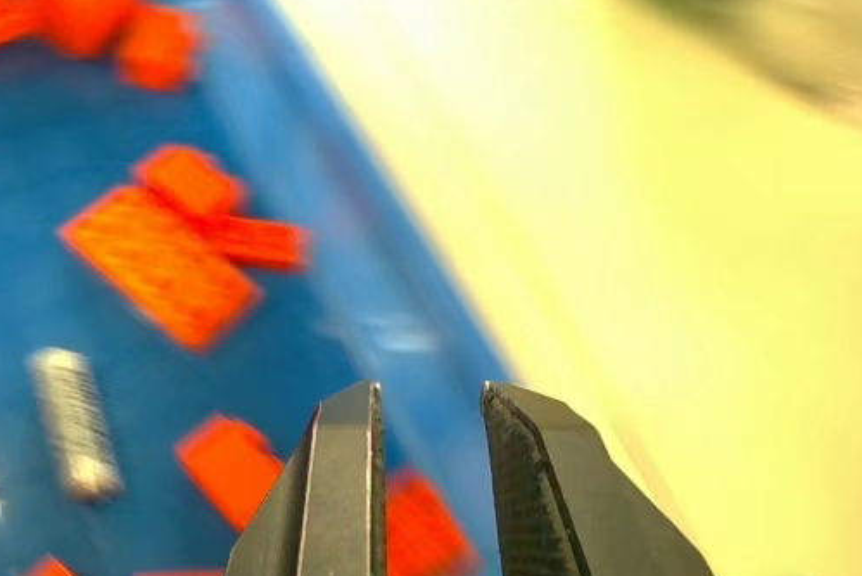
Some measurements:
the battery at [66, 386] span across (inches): 0.7
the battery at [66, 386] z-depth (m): 0.213
